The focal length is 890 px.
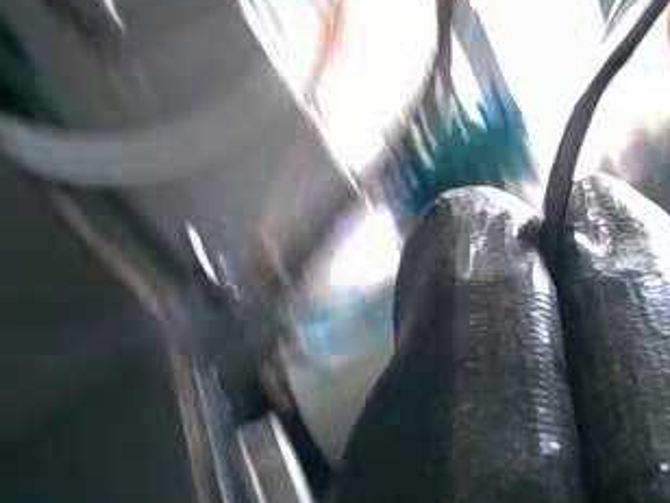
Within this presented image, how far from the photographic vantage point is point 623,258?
7.3 centimetres

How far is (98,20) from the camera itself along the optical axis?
0.44 meters

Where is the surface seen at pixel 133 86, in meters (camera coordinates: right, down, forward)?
(-0.106, -0.089, 0.479)

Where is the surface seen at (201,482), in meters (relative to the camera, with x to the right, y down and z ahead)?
(-0.062, 0.110, 0.439)

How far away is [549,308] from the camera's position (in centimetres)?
7.0

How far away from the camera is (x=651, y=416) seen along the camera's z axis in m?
0.06

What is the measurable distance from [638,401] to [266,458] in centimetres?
42.0

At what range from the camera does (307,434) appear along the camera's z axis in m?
0.52

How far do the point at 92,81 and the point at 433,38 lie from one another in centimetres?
18.2

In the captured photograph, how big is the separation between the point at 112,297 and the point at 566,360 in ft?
1.53

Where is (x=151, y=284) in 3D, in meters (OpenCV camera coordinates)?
(-0.104, 0.018, 0.525)

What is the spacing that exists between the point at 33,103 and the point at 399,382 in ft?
1.33

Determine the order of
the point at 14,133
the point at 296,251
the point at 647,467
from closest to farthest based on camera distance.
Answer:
the point at 647,467 < the point at 296,251 < the point at 14,133

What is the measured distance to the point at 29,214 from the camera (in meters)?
0.47

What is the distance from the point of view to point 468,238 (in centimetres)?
7.7

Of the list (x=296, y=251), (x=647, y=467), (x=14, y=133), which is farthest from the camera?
(x=14, y=133)

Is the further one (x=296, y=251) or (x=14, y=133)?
(x=14, y=133)

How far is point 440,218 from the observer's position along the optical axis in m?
0.08

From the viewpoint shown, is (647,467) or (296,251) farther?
(296,251)

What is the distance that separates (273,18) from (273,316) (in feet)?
0.70

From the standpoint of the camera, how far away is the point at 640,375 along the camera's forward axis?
0.06 meters

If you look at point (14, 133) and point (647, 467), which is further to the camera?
point (14, 133)
